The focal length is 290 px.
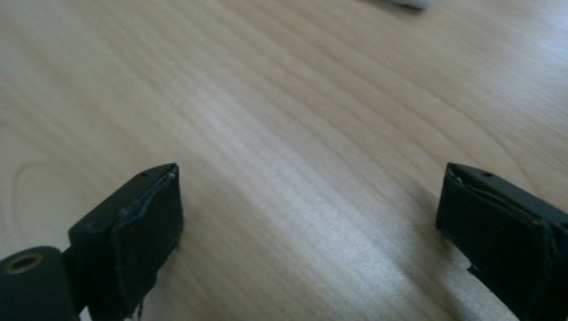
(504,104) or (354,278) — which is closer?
(354,278)

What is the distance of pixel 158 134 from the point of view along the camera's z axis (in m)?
0.115

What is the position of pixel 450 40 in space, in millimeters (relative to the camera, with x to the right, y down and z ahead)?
(78, -56, 134)

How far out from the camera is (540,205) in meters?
0.062

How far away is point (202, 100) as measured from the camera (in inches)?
4.79

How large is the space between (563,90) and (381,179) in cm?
9.1

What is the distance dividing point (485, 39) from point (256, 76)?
108 millimetres

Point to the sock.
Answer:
(409, 3)

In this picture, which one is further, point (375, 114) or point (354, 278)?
point (375, 114)

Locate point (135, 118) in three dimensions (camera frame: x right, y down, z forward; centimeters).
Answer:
(-6.0, -1.7, 11.9)

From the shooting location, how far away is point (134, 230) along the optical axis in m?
0.063

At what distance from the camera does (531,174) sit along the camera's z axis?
10.7cm

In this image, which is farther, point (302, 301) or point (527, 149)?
point (527, 149)

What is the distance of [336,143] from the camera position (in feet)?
0.370

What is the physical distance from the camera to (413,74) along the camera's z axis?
0.126 meters

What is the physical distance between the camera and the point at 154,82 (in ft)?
0.413

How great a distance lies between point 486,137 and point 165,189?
11.8 centimetres

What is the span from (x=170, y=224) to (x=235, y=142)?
4.4 centimetres
